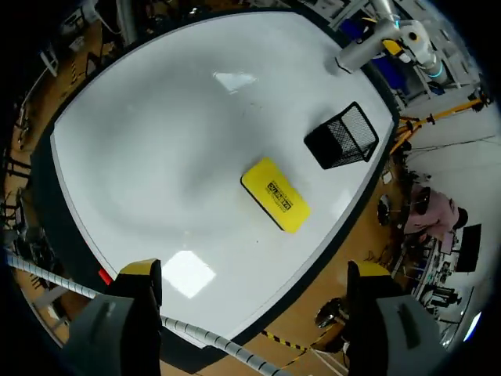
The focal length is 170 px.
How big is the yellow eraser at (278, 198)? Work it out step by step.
True size: about 11.0 cm
Edge pixels: (252, 167), (301, 225)
Size in pixels = sqrt((301 - 252)^2 + (225 - 167)^2) = 76 px
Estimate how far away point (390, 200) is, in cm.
155.7
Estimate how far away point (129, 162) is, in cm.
19.2
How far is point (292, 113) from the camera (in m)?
0.275
